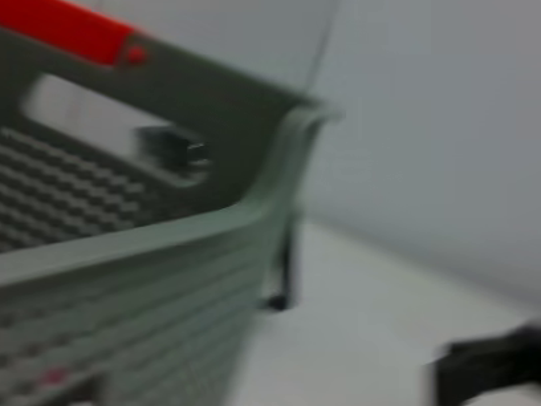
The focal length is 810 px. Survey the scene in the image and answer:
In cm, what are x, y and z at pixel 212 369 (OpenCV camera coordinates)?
(-2.2, 6.4, 30.8)

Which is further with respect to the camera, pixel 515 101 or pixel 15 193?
pixel 515 101

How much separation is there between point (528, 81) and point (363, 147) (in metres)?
0.187

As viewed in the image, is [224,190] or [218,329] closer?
[218,329]

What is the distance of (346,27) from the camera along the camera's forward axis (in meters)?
0.915

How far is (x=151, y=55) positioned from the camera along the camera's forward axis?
391 millimetres

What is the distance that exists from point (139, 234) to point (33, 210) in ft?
0.755

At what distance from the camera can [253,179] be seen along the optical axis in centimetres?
36.6

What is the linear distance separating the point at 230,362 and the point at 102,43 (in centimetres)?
17.6

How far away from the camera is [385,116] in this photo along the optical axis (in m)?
0.912

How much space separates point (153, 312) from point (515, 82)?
2.319ft

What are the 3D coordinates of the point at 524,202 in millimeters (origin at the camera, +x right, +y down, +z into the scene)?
(271, -1, 874)

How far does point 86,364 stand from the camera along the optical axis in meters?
0.216

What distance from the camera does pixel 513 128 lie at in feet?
2.852

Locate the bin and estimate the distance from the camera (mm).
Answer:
(104,284), 209 mm

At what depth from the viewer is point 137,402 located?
0.827 ft

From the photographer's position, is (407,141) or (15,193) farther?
(407,141)

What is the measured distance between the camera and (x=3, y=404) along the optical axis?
190 millimetres
